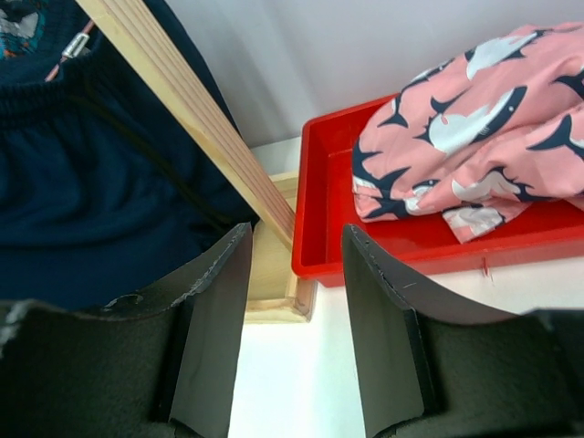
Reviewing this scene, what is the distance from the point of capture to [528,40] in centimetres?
41.9

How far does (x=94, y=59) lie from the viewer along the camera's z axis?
34.1 centimetres

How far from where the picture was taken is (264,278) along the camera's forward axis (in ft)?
1.712

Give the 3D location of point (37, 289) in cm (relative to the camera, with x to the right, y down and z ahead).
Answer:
(-25.6, 8.6, 32.8)

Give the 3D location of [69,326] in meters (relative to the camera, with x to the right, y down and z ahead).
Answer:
(-0.028, 0.015, 0.041)

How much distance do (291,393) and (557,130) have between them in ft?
1.295

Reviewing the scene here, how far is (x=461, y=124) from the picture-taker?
41.0cm

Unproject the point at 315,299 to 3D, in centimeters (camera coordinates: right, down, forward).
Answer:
(1.8, 12.9, 47.0)

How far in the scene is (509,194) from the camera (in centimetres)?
38.3

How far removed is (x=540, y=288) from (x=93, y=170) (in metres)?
0.487

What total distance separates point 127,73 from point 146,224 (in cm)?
16.7

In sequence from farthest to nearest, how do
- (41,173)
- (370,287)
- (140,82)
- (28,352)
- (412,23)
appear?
(412,23) → (140,82) → (41,173) → (370,287) → (28,352)

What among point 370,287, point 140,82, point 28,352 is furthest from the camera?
point 140,82

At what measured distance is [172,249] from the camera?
0.447m

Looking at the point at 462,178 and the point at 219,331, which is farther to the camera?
the point at 462,178

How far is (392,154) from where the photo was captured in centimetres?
45.6

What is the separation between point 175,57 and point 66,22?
0.148 m

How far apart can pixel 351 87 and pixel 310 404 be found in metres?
0.490

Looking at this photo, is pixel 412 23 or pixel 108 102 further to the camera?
pixel 412 23

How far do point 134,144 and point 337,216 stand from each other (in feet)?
0.971

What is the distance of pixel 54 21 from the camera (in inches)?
14.24

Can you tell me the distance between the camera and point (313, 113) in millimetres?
664

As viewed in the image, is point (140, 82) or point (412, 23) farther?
point (412, 23)
